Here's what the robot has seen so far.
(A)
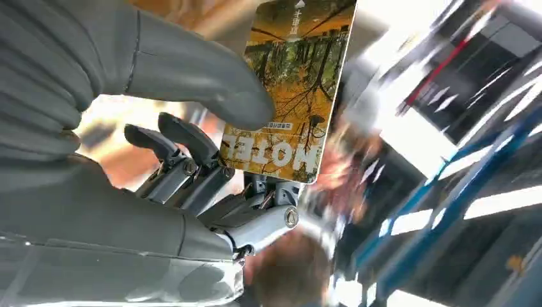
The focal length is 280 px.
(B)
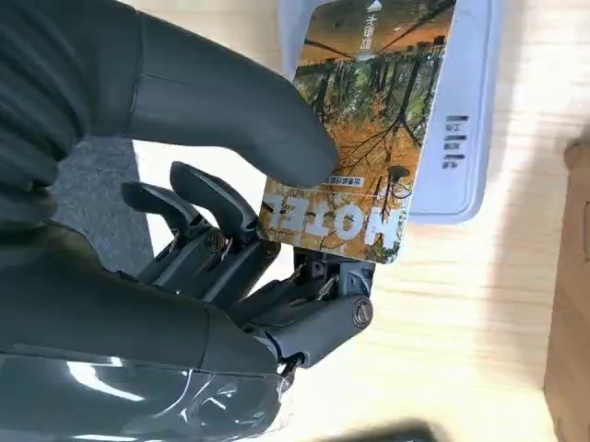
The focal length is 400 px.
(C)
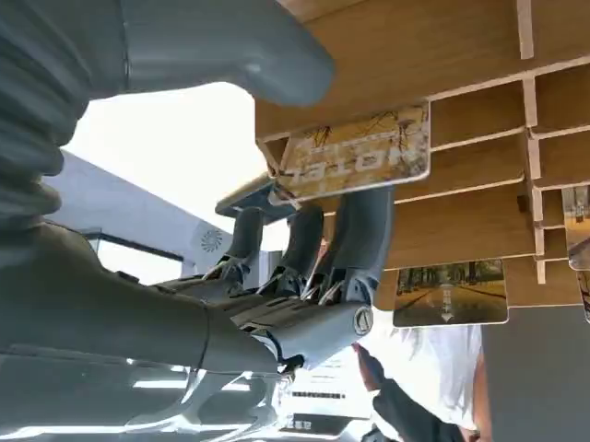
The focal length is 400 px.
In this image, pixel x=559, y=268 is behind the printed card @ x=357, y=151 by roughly 0.062 m.
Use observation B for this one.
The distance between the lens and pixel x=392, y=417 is 0.265 m.
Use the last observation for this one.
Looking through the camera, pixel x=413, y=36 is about 0.137 m away.
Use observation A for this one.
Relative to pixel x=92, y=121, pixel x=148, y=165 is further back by 0.153 m.
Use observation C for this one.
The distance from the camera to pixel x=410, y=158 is 0.118 m.
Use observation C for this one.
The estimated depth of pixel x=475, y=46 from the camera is 0.123 m.
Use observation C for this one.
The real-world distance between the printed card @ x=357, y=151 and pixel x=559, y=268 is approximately 0.140 m.
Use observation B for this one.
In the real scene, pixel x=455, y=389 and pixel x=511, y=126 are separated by 0.166 m, point to point.
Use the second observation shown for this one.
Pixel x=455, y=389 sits 0.241 m from the camera.
